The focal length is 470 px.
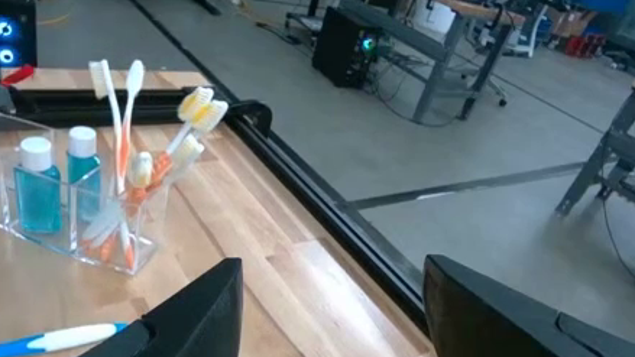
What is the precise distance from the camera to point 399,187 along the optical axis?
254.6 cm

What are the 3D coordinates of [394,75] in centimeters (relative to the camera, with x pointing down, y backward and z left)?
(-86.5, -406.7, -64.5)

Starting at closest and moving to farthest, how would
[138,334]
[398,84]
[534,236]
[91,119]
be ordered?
[138,334]
[91,119]
[534,236]
[398,84]

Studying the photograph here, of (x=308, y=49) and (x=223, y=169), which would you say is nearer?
(x=223, y=169)

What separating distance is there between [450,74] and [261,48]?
1.547 meters

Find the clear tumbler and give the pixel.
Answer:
(126, 213)

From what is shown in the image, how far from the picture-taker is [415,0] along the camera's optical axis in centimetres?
357.3

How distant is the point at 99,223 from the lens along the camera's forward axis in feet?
1.295

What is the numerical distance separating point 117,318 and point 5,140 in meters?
0.295

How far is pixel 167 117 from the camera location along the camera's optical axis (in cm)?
66.1

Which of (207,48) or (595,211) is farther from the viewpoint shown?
(207,48)

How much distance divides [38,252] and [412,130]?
3.061 meters

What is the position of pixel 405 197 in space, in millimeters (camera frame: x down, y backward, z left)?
(100, -2480, -458)

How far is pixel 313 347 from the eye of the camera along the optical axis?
1.317 ft

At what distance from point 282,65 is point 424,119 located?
116.7 cm

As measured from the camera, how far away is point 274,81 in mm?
3374

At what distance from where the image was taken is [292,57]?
13.068ft

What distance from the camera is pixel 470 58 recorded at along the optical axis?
4.082 m
